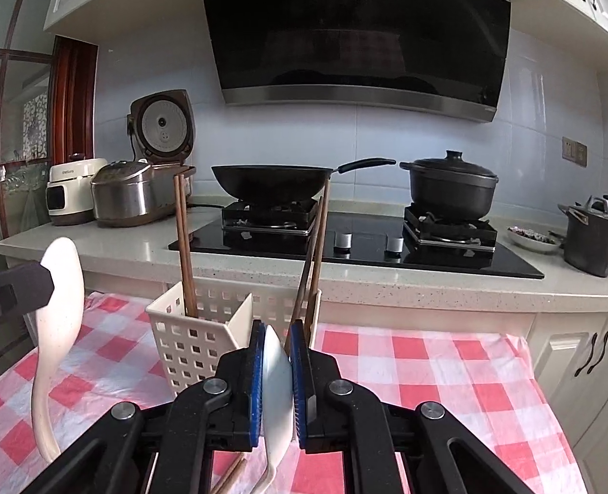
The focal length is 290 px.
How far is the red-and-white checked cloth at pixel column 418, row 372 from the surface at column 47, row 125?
Approx. 159.1 centimetres.
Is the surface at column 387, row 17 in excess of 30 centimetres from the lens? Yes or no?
Yes.
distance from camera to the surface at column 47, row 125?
Approx. 87.2 centimetres.
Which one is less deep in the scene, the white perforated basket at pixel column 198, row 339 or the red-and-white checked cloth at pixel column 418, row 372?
The white perforated basket.
